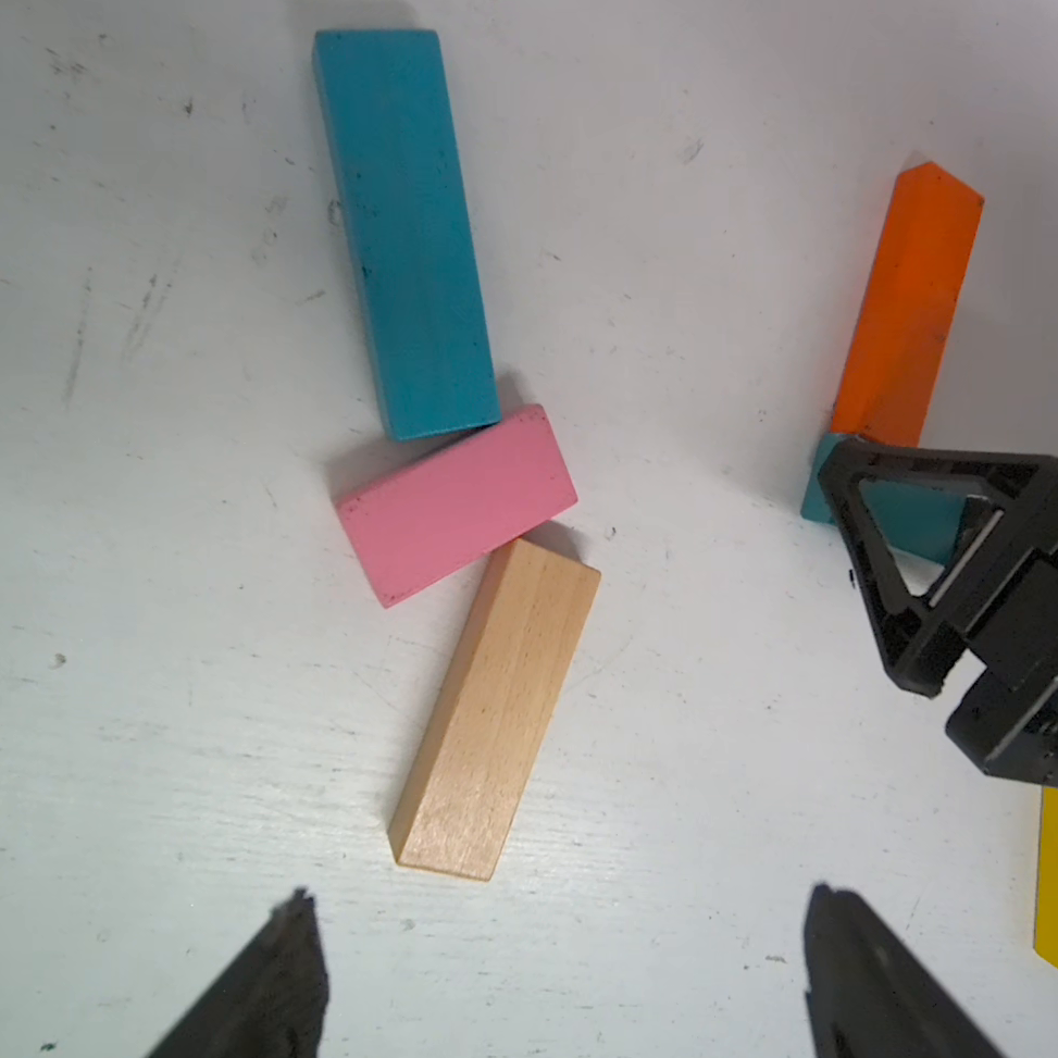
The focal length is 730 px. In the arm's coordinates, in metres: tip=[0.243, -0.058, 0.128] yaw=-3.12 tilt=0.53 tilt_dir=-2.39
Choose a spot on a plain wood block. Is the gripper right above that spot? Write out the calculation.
Plain wood block: pixel (493, 710)
Where the gripper would land: (409, 658)
Offset right in the picture ≈ 0.021 m
Offset up in the picture ≈ -0.012 m
Picture right, in the arm's axes = (cos(yaw), sin(yaw)) = (cos(-3.12), sin(-3.12)) = (-1.000, -0.022)
Picture up, in the arm's axes = (-sin(yaw), cos(yaw)) = (0.022, -1.000)
Move = offset right · picture right + offset up · picture up = 0.021 · (-1.000, -0.022) + (-0.012) · (0.022, -1.000) = (-0.021, 0.012) m
Goal = tip + move = (0.243, -0.058) + (-0.021, 0.012) = (0.222, -0.046) m
Length of the move = √((-0.021)² + 0.012²) = 0.024 m
Lined up (within 0.02 m)? 0.024 ≥ 0.02, so no
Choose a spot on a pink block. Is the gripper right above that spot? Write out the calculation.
Pink block: pixel (453, 507)
Where the gripper would land: (409, 658)
Offset right in the picture ≈ 0.011 m
Offset up in the picture ≈ 0.041 m
Picture right, in the arm's axes = (cos(yaw), sin(yaw)) = (cos(-3.12), sin(-3.12)) = (-1.000, -0.022)
Picture up, in the arm's axes = (-sin(yaw), cos(yaw)) = (0.022, -1.000)
Move = offset right · picture right + offset up · picture up = 0.011 · (-1.000, -0.022) + 0.041 · (0.022, -1.000) = (-0.010, -0.041) m
Goal = tip + move = (0.243, -0.058) + (-0.010, -0.041) = (0.233, -0.099) m
Length of the move = √((-0.010)² + (-0.041)²) = 0.042 m
Lined up (within 0.02 m)? 0.042 ≥ 0.02, so no
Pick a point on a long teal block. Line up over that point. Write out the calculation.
Long teal block: pixel (403, 234)
Where the gripper would land: (409, 658)
Offset right in the picture ≈ 0.000 m
Offset up in the picture ≈ 0.104 m
Picture right, in the arm's axes = (cos(yaw), sin(yaw)) = (cos(-3.12), sin(-3.12)) = (-1.000, -0.022)
Picture up, in the arm's axes = (-sin(yaw), cos(yaw)) = (0.022, -1.000)
Move = offset right · picture right + offset up · picture up = 0.000 · (-1.000, -0.022) + 0.104 · (0.022, -1.000) = (0.002, -0.104) m
Goal = tip + move = (0.243, -0.058) + (0.002, -0.104) = (0.245, -0.162) m
Length of the move = √(0.002² + (-0.104)²) = 0.104 m
Already lined up (within 0.02 m)? 0.104 ≥ 0.02, so no
